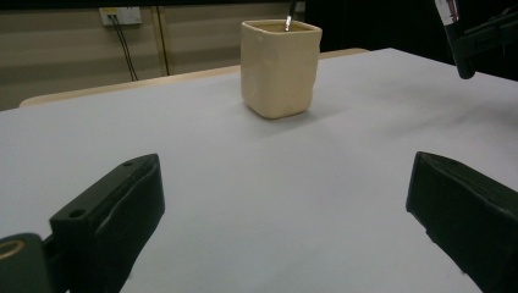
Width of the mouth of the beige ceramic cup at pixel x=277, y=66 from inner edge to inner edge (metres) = 0.082 m
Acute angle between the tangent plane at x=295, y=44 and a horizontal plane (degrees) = 89 deg
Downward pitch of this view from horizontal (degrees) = 34 deg
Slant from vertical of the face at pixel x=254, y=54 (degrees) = 0 deg
